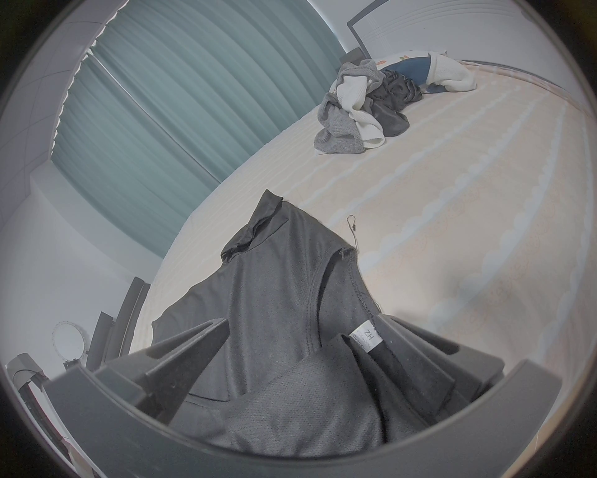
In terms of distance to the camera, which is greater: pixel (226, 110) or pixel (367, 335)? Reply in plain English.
In terms of distance to the camera, between pixel (226, 110) and pixel (367, 335) the larger belongs to pixel (226, 110).
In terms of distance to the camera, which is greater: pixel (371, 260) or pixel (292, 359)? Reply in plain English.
In terms of distance to the camera, between pixel (371, 260) and pixel (292, 359) the larger belongs to pixel (371, 260).
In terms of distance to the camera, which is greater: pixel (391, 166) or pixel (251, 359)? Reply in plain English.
In terms of distance to the camera, between pixel (391, 166) and pixel (251, 359) the larger belongs to pixel (391, 166).
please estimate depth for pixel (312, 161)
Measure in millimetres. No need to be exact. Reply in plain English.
The z-distance from the camera to pixel (312, 161) is 367 millimeters.
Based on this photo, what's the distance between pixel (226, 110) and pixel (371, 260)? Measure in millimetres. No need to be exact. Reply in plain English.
As the crow flies, pixel (226, 110) to pixel (371, 260) is 1619 millimeters.
